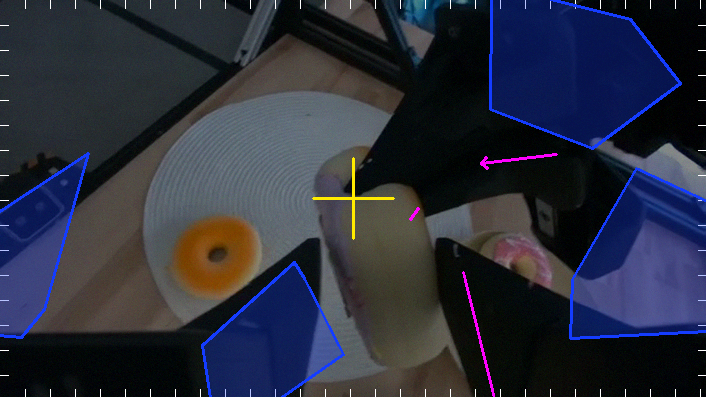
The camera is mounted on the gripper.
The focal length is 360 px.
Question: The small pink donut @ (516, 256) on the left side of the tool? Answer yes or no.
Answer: No.

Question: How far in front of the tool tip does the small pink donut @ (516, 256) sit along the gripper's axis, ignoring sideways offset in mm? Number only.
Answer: 250

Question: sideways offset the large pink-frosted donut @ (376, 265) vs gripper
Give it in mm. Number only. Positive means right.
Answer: -3

